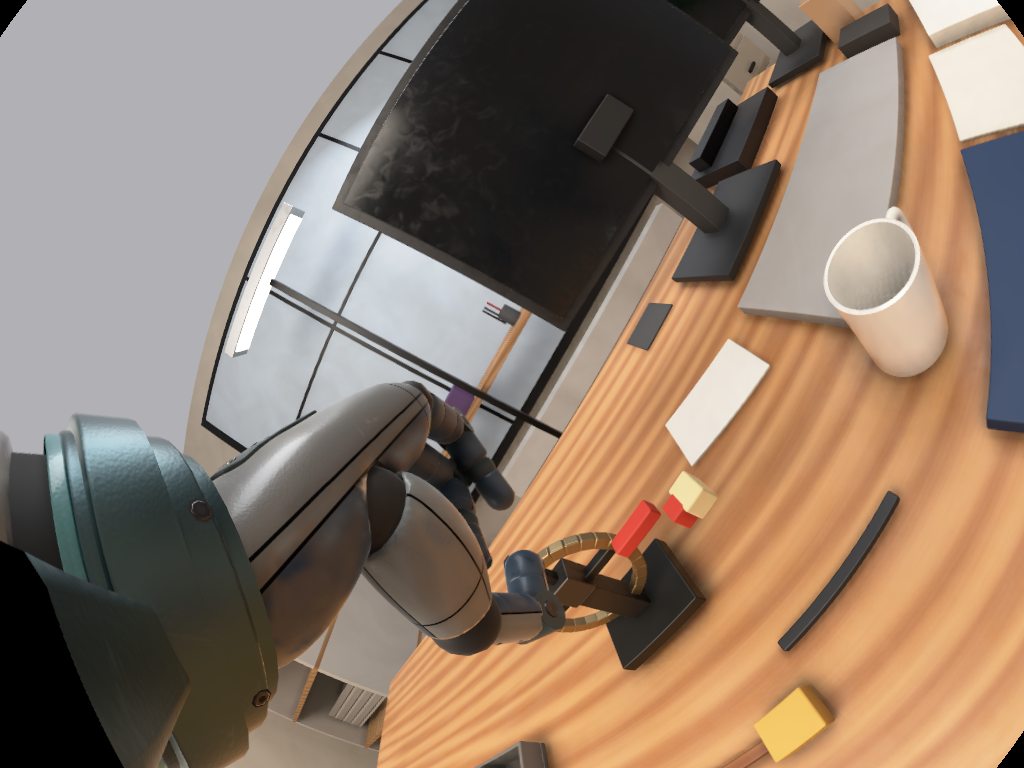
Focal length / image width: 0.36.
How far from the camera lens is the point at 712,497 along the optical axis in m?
0.221

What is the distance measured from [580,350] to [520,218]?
1.794 m

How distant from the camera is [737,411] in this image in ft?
1.211

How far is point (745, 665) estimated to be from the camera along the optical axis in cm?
19.9

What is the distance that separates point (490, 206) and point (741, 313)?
15.87 inches

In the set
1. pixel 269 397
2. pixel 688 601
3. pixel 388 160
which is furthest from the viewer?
pixel 269 397

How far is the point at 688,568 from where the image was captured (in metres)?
0.324

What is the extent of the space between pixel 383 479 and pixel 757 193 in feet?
2.151

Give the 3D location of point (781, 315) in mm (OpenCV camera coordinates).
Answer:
(313, -79, 349)

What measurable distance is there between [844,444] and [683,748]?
11.65 inches

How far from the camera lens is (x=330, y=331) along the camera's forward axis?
7.638ft

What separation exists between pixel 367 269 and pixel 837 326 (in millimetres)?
2474

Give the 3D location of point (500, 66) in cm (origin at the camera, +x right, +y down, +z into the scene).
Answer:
(-1.8, -50.1, 43.8)

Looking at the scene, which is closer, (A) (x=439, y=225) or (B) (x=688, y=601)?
(B) (x=688, y=601)

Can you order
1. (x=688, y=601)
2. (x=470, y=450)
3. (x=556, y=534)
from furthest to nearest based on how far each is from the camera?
(x=556, y=534) → (x=688, y=601) → (x=470, y=450)

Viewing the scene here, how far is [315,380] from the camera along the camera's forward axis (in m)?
2.397

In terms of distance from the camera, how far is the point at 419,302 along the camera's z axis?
2.348 m

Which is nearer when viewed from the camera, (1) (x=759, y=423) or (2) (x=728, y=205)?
(1) (x=759, y=423)

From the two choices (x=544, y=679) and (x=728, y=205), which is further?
(x=728, y=205)

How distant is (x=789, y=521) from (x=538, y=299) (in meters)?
0.476

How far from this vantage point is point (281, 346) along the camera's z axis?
91.26 inches

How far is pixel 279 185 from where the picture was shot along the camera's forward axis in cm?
209.9

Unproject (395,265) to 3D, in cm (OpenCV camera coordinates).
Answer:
(-76.3, -77.6, 227.8)
